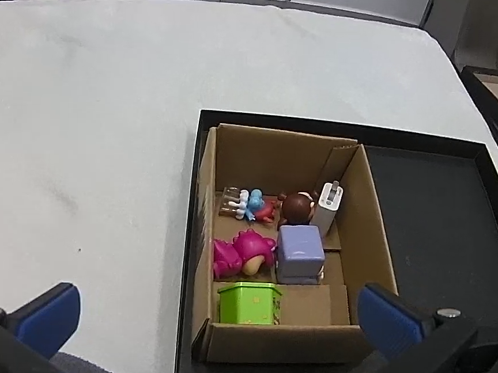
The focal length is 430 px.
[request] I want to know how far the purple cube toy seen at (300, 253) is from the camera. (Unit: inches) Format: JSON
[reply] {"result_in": 14.6}
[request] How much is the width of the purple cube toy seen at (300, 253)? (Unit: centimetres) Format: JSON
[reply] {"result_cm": 4.2}
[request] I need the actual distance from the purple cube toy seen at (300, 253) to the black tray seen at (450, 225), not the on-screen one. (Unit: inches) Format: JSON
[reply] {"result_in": 9.1}
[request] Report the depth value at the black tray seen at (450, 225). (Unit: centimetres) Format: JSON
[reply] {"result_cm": 46.8}
